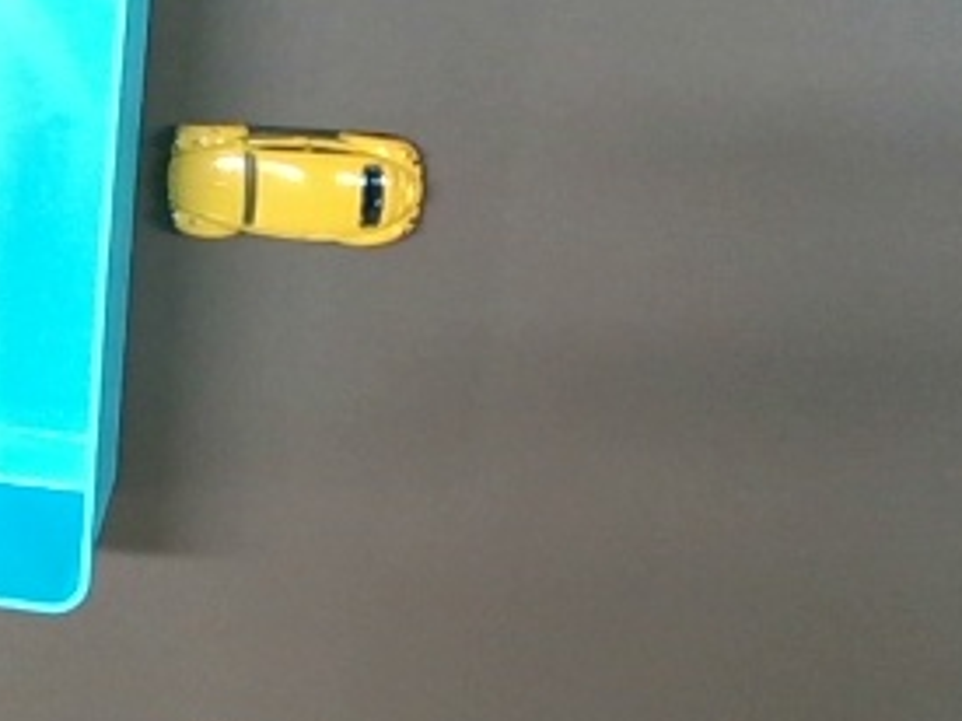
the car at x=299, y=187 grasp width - 4.5cm
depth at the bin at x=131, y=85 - 52.7cm
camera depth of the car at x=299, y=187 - 55.2cm
